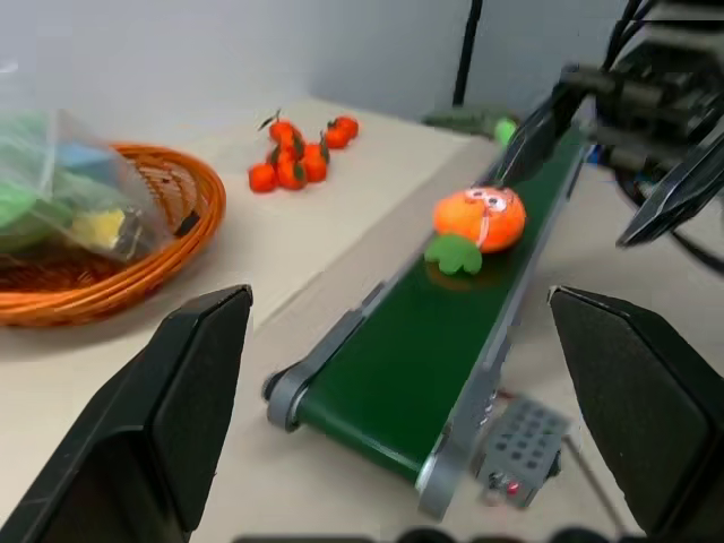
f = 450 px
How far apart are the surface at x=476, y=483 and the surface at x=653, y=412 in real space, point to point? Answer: Approximately 0.238 m
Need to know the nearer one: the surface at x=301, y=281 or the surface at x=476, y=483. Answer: The surface at x=476, y=483
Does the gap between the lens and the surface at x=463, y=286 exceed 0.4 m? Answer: No
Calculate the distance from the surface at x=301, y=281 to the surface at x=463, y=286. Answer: Approximately 0.165 m
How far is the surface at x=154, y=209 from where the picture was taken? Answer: Approximately 0.372 m
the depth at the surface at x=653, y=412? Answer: Approximately 0.069 m
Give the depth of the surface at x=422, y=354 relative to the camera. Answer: Approximately 0.283 m
